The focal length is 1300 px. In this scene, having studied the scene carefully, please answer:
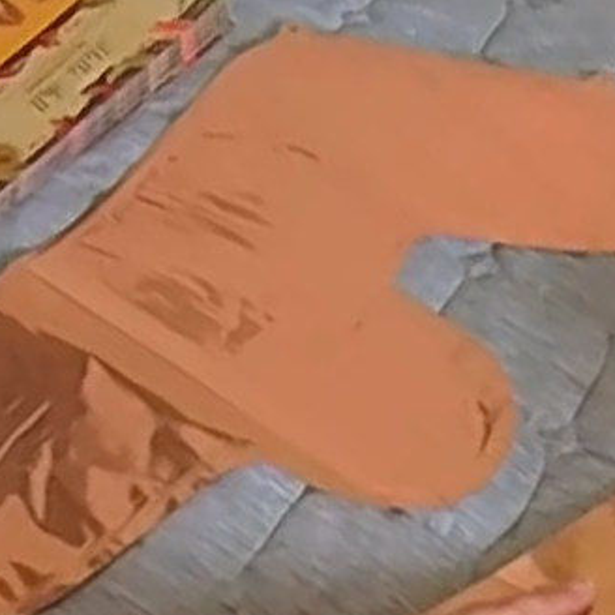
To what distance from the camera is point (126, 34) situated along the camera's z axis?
61.7cm

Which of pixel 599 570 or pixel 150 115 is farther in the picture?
pixel 150 115

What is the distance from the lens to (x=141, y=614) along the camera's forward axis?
0.418 m

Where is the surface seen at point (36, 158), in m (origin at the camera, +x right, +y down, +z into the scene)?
(-0.117, -0.064, 0.554)

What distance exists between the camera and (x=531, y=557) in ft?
1.445

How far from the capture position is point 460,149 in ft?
1.930

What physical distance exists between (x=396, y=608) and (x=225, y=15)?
1.079 ft

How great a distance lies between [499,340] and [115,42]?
239mm

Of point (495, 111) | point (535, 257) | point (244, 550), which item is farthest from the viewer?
point (495, 111)

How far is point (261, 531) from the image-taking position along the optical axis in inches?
17.45

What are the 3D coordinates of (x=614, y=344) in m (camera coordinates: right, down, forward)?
(0.120, 0.014, 0.519)

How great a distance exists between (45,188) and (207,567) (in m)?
0.195

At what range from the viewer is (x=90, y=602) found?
417 millimetres

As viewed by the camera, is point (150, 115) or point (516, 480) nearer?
point (516, 480)

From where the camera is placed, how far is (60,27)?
618 millimetres

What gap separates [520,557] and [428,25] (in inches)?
12.44

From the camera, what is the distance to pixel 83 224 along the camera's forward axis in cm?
53.7

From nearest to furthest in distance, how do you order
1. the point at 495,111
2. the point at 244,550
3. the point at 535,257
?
the point at 244,550, the point at 535,257, the point at 495,111

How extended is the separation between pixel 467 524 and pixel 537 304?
11.5cm

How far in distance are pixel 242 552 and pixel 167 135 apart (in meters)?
0.221

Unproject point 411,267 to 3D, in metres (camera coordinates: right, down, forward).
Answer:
(0.043, -0.017, 0.537)

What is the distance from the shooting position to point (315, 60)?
0.629 meters

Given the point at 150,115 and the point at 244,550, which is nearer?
the point at 244,550
